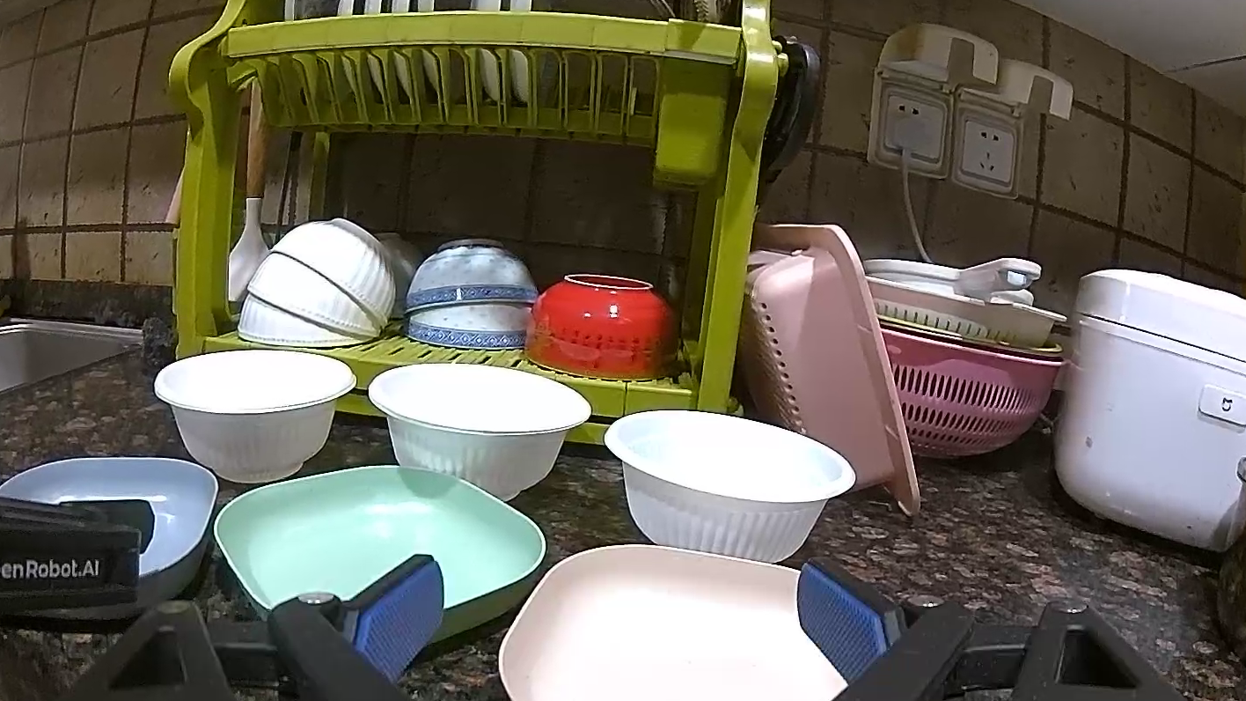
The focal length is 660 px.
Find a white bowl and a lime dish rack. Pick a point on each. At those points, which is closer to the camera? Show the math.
White bowl: at (734, 503), depth ≈ 28.3 cm
Lime dish rack: at (685, 90), depth ≈ 40.9 cm
Compare the depths: 28.3 < 40.9
Closer to the camera: white bowl
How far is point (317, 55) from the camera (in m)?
0.417
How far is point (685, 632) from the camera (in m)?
0.258
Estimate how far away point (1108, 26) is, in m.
0.563
